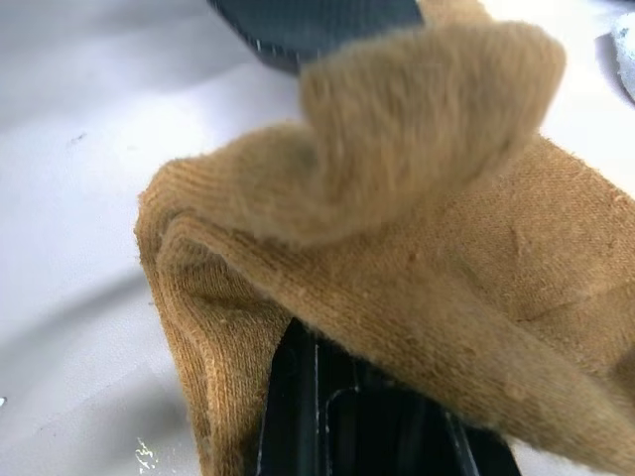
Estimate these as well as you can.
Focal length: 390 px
**Where along the depth axis is the spot at pixel (68, 380), counting from the camera, in cm? Roughly is fine.**
approx. 10 centimeters

**Find out if the spot at pixel (522, 216) is farther than 4.4 centimeters from the camera**
yep

**how far away is the spot at pixel (263, 352) from the camera in this shot
Answer in cm. Roughly is fine.**
approx. 7 centimeters

**Distance between the spot at pixel (263, 352) and the spot at pixel (38, 426) please
Answer in cm. Roughly is fine.**
approx. 6 centimeters

**From where this photo was taken, how far away is the spot at pixel (38, 426), in cm? Roughly is fine.**
approx. 9 centimeters

**For this photo, is the spot at pixel (58, 373) or the spot at pixel (245, 416) closer to the camera?**
the spot at pixel (245, 416)

**Roughly how far is the spot at pixel (68, 380) from the spot at pixel (522, 216) in the actual scene, in cm? Roughly is fine.**
approx. 12 centimeters

